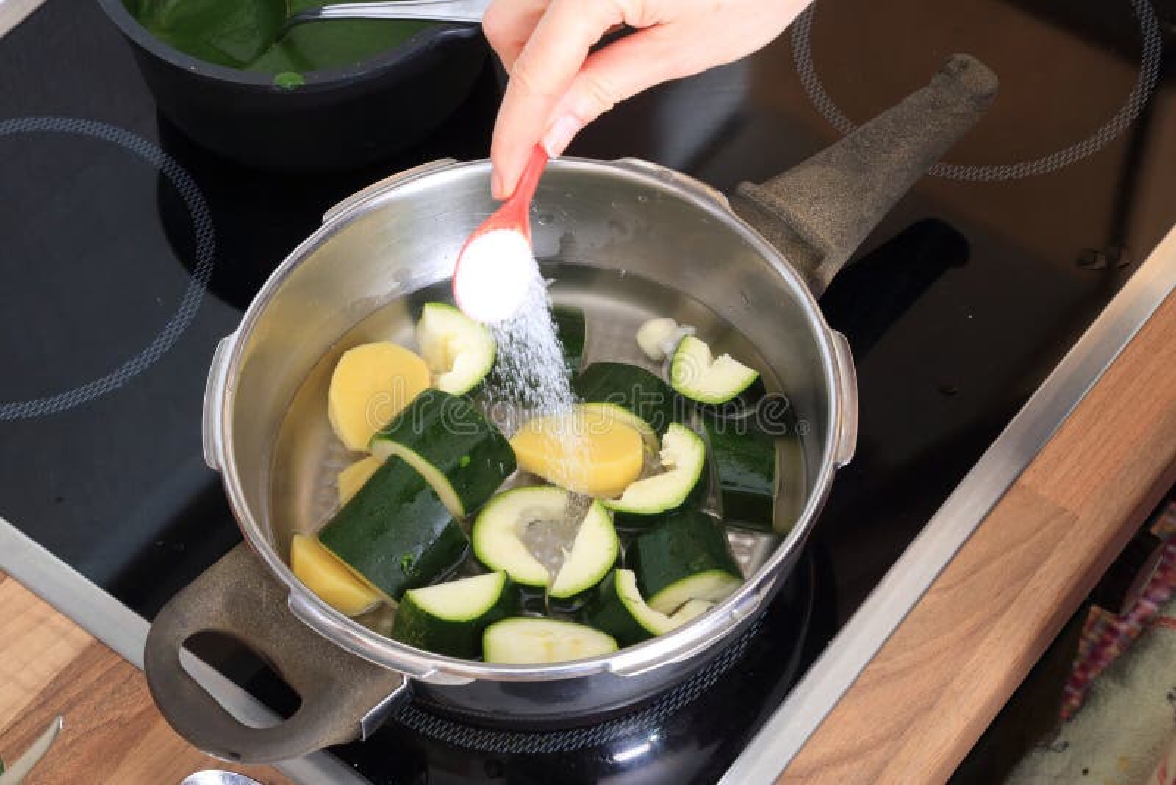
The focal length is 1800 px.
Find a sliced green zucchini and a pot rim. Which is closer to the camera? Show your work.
Sliced green zucchini: at (396, 531), depth ≈ 69.1 cm
Pot rim: at (572, 669), depth ≈ 61.3 cm
Depths: 61.3 < 69.1
Closer to the camera: pot rim
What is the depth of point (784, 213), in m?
0.743
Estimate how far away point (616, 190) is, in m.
0.761
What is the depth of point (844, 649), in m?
0.688
